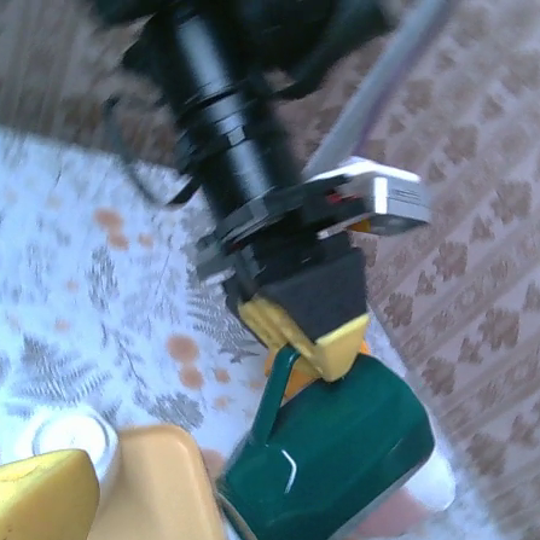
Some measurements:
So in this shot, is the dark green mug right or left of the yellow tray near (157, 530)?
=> Right
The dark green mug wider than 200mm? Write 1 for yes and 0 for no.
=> 0
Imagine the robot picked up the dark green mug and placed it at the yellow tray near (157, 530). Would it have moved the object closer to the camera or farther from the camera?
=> Farther
